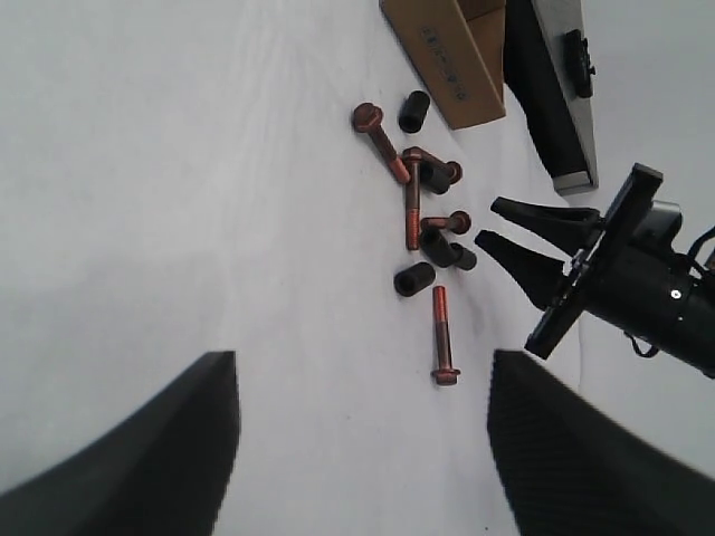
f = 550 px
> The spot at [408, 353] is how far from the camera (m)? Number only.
0.365
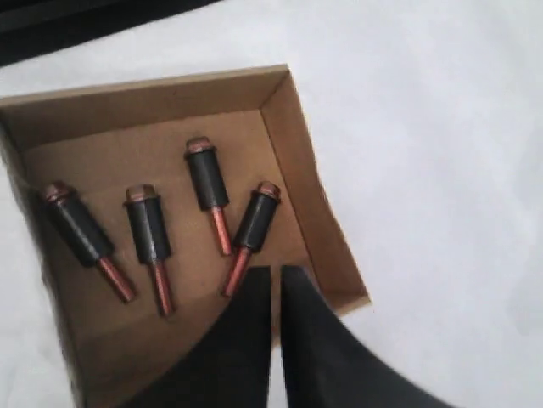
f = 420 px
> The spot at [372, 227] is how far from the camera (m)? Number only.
0.277
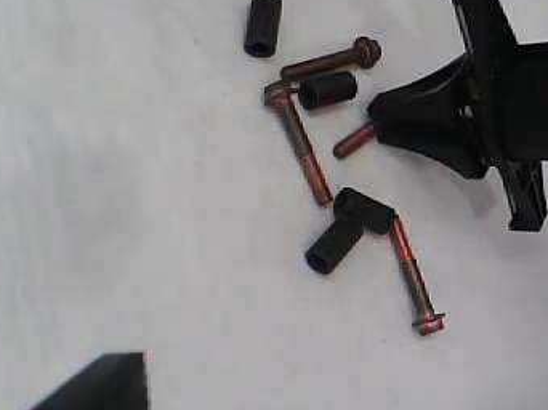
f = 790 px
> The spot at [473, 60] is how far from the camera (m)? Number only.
0.386
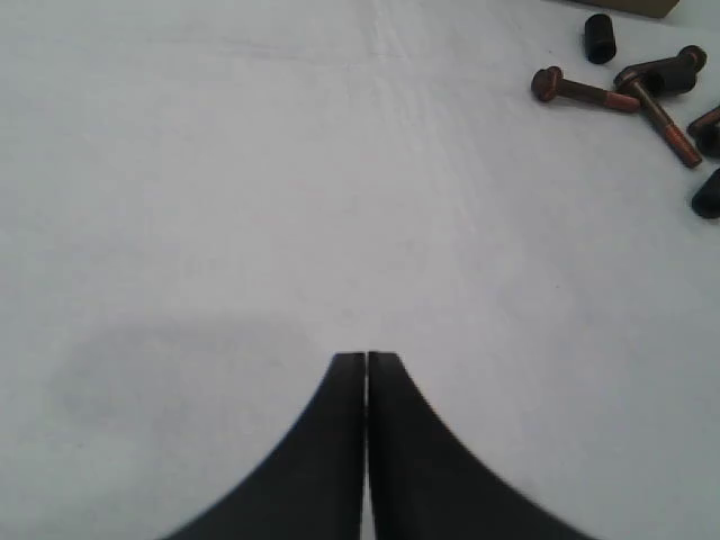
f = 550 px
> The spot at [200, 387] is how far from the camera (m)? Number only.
0.188
